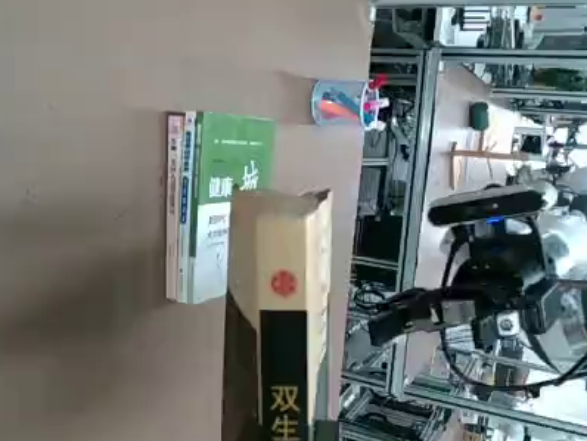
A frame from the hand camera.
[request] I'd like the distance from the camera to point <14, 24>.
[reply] 514 millimetres
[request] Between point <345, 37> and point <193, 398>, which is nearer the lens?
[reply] point <193, 398>
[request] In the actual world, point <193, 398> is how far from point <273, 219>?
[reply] 751 millimetres
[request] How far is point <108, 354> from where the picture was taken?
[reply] 657 millimetres
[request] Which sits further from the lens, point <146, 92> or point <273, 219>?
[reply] point <146, 92>
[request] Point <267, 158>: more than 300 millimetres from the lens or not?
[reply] yes
